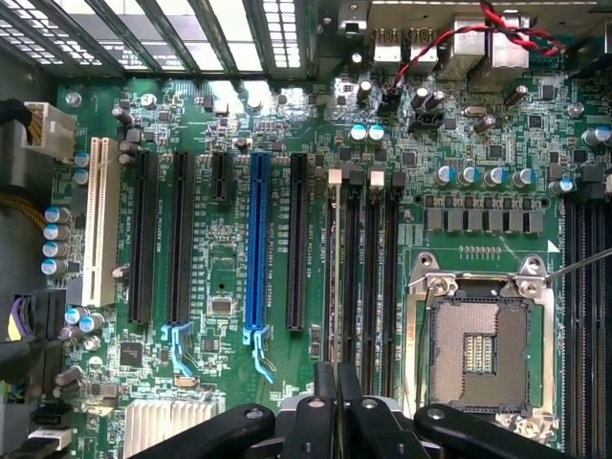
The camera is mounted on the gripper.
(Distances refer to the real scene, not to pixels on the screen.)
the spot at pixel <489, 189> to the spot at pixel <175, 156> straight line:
16.7 centimetres
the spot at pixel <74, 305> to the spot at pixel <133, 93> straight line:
12.0 centimetres
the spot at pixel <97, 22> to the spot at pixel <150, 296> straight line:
13.0 centimetres
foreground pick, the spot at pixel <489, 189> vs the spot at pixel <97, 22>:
the spot at pixel <97, 22>
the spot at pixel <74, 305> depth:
20.1 centimetres
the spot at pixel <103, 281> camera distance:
19.0 centimetres
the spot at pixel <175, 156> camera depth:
19.8 centimetres
